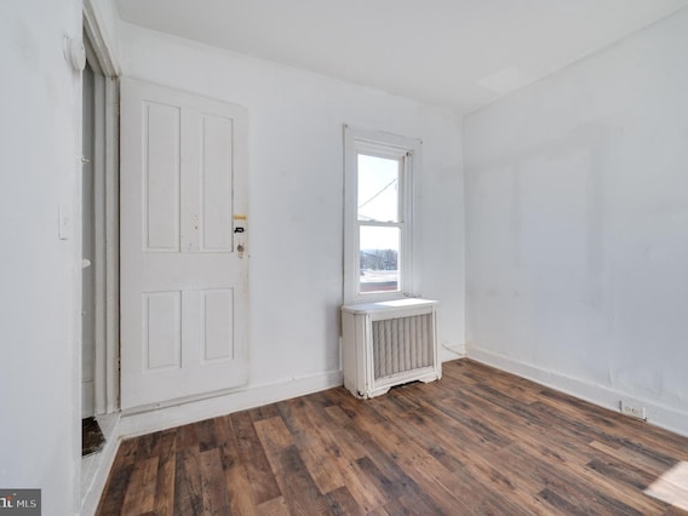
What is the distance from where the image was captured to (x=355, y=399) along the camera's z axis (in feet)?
8.37

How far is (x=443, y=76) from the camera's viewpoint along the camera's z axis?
2.81 meters

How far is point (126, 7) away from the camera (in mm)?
1976

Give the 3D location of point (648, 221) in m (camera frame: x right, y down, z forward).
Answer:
(2.16, -0.26, 2.18)

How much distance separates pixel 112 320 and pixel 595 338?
11.7 feet

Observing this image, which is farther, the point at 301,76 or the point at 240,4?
the point at 301,76

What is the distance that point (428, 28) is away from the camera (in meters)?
2.18

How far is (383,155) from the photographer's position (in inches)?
126

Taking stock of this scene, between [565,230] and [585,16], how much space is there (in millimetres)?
1532

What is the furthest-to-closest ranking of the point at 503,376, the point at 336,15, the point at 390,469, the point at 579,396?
the point at 503,376 > the point at 579,396 > the point at 336,15 > the point at 390,469

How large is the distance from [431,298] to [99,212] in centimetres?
297

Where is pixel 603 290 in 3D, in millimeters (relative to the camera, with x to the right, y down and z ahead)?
(2035, 251, 2411)

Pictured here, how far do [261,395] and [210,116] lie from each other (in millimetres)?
2163

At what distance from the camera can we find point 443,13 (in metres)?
2.05

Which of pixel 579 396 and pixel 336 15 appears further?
pixel 579 396

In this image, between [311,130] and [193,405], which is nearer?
[193,405]

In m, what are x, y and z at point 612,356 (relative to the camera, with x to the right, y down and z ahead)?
(2.06, 0.76, 2.36)

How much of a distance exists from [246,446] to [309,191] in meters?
1.94

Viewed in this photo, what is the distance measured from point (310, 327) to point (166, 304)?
3.71 ft

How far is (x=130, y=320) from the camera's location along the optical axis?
6.69ft

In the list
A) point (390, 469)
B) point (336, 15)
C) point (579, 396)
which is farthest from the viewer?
point (579, 396)

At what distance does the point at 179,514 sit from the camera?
143 centimetres

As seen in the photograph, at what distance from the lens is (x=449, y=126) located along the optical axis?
352 cm
